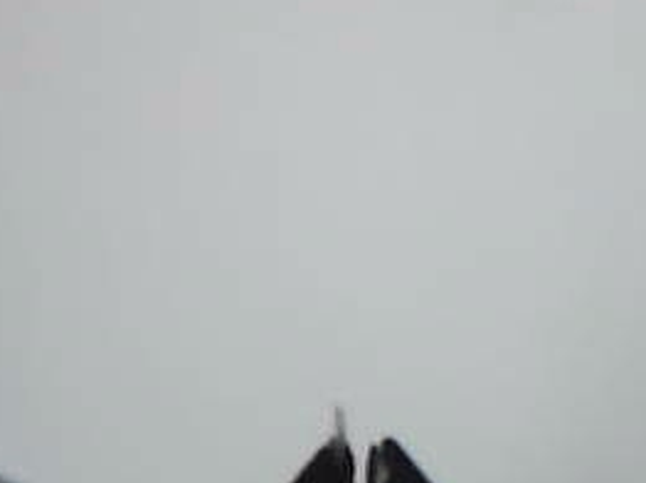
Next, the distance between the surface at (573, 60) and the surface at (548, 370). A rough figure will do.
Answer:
227 millimetres.
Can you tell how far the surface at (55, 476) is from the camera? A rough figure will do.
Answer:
767 millimetres.
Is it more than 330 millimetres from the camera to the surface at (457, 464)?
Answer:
Yes.
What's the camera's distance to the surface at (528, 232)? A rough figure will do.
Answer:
799 millimetres.
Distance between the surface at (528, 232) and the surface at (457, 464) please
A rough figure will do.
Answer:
177 millimetres.
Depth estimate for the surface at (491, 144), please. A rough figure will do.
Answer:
783 millimetres.
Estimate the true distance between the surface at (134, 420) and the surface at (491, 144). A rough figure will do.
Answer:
311 millimetres.
